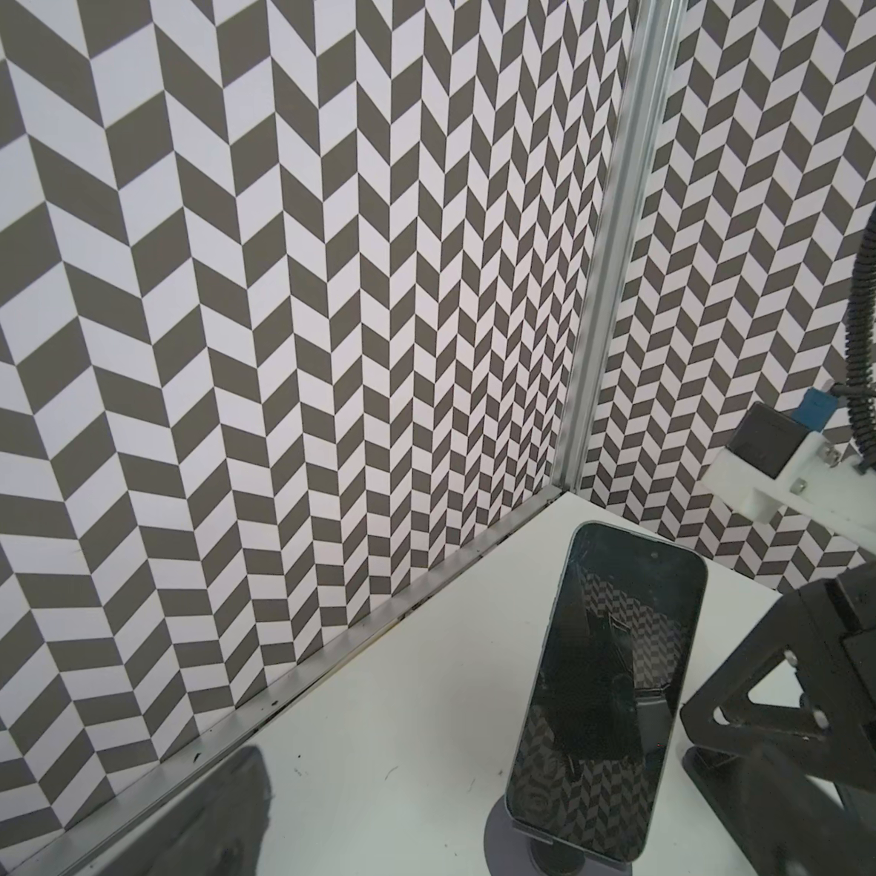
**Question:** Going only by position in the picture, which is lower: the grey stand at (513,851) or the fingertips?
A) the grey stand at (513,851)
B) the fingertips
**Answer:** A

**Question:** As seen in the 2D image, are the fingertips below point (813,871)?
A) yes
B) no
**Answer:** B

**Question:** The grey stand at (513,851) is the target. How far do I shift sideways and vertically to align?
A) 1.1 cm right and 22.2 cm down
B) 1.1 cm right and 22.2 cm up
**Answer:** A

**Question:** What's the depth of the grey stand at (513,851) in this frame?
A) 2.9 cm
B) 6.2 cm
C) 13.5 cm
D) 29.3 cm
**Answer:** D

